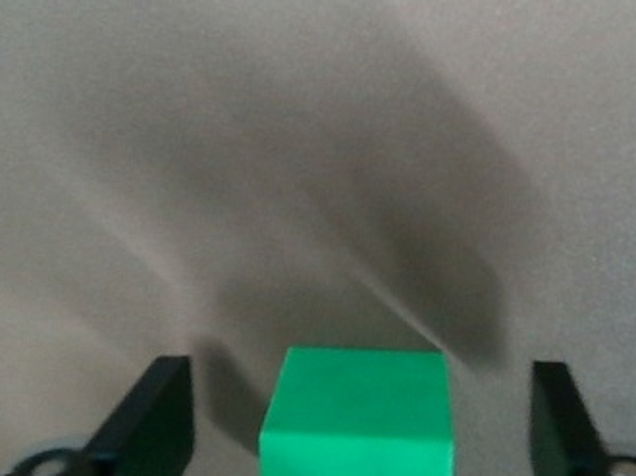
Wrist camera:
is there a green cube here
Yes or no? Yes
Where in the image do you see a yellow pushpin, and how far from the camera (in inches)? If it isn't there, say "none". none
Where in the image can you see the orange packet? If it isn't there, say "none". none
